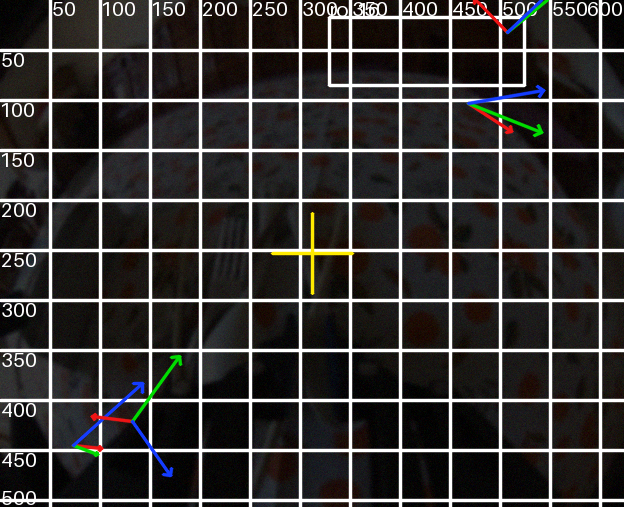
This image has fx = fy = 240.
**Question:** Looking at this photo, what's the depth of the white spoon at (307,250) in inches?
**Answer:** 6.2 in

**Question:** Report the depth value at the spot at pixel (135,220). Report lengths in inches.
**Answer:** 9.3 in

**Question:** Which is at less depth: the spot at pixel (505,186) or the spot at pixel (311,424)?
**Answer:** the spot at pixel (311,424)

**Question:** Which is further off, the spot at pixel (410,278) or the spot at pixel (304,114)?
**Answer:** the spot at pixel (304,114)

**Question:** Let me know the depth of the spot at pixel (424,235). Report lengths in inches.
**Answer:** 6.1 in

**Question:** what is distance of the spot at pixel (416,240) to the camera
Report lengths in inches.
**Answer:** 6.1 in

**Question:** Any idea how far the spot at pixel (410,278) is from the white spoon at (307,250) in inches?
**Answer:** 2.7 in

